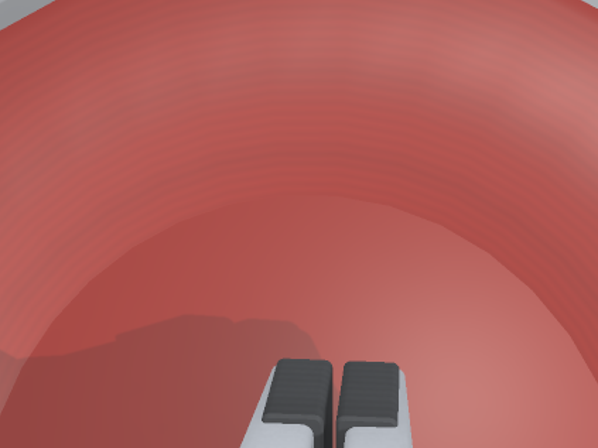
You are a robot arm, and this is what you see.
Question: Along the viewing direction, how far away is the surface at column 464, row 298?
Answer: 15 centimeters

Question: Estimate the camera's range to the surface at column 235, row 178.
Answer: 17 centimeters

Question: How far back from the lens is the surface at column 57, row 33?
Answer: 17 centimeters

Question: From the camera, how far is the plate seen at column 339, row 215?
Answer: 16 centimeters

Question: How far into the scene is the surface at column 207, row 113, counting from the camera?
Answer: 17 centimeters

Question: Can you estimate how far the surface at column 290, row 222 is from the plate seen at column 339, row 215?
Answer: 1 centimeter

